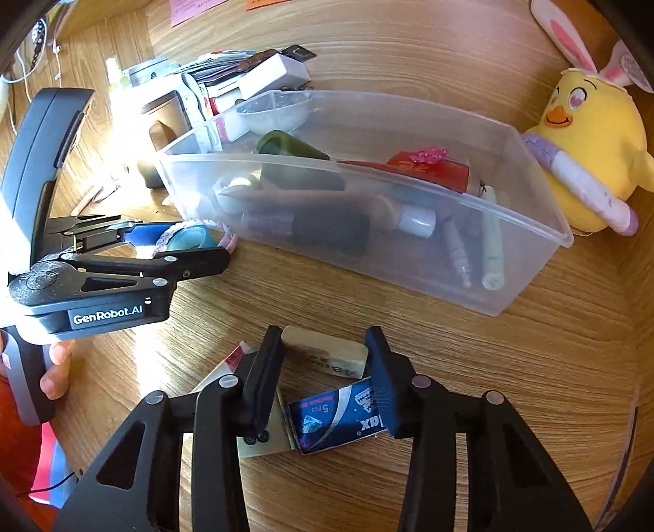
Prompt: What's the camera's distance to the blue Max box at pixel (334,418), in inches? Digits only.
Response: 4.0

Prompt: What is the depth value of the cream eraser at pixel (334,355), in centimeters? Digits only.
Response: 10.4

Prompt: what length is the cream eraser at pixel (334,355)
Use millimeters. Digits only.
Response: 38

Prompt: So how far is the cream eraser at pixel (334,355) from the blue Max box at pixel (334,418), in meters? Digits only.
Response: 0.031

